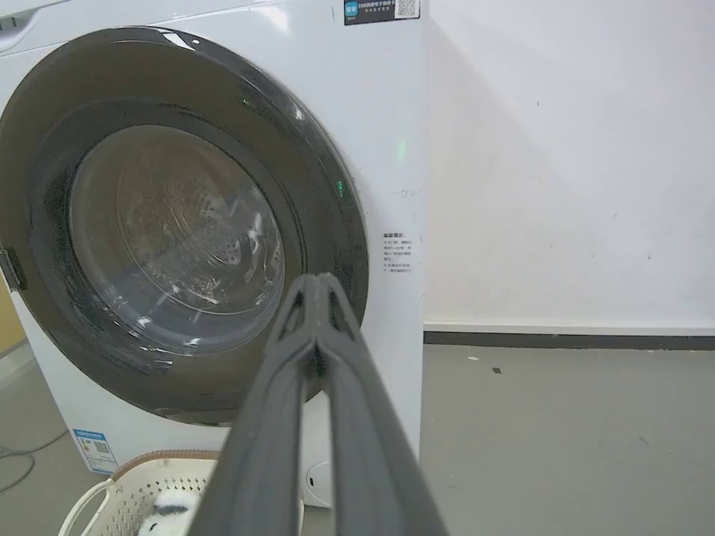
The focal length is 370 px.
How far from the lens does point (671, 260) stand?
896mm

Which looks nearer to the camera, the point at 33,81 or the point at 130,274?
the point at 33,81

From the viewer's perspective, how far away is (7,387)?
910 millimetres

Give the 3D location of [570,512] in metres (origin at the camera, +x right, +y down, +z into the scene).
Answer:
(0.344, 0.397, 0.620)

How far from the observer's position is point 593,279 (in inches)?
36.66

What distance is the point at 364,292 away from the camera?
1.266 ft

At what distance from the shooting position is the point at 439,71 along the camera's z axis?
2.556ft

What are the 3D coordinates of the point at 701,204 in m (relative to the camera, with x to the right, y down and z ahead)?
(0.736, -0.137, 0.840)

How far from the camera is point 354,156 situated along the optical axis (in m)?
0.37

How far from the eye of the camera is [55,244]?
43.9 cm

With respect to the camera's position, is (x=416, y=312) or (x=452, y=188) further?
(x=452, y=188)

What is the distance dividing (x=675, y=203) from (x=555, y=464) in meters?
0.61

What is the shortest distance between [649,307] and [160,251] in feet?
3.56

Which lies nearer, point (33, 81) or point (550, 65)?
point (33, 81)

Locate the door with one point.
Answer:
(176,231)

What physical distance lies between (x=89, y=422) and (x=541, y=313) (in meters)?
1.02

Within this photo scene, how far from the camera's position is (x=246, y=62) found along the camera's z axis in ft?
1.10

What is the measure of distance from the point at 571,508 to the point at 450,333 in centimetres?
46.6
